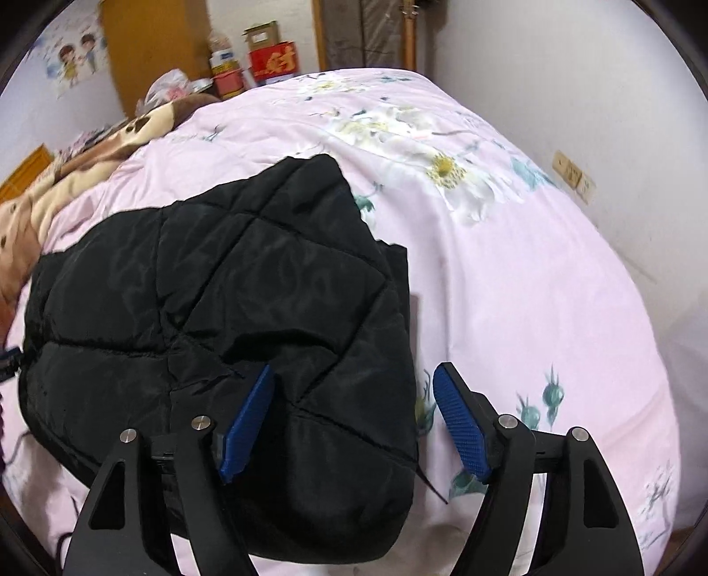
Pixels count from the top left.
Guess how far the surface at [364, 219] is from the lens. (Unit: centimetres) About 29 cm from the camera.
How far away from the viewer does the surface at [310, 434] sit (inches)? I'd estimate 4 in.
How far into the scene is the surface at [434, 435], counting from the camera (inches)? I'd say 6 in.
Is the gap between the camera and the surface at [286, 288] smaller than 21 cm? yes
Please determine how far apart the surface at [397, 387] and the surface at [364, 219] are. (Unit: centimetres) Roughly 21 cm.
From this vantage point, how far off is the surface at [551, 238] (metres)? It's roughly 0.20 m from the lens.
